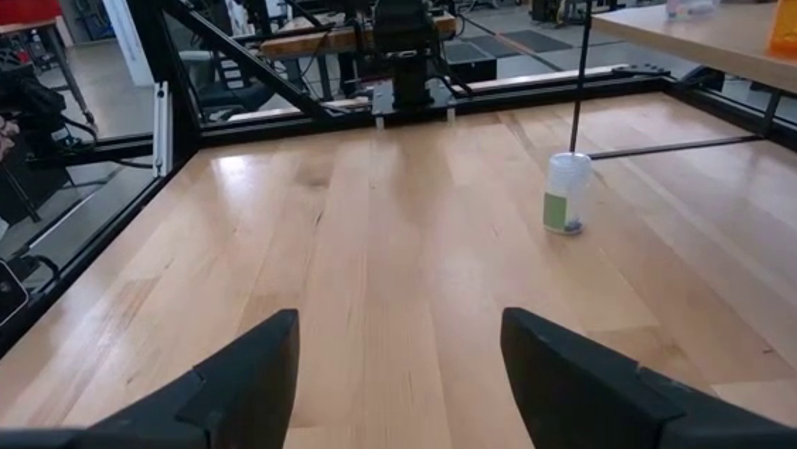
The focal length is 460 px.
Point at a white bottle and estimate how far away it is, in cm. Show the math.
Location: (571, 165)
Edges: (560, 233), (572, 153)
Apparent size = √((572 - 560)² + (233 - 153)²) = 81 px
True size ≈ 6.5 cm
Depth = focal length · true size / apparent size = 460 · 6.5 / 81 = 36.9 cm
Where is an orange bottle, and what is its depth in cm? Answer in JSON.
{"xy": [790, 33], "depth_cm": 23.3}
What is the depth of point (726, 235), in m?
0.354
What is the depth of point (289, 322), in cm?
9.4
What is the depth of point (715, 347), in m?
0.263
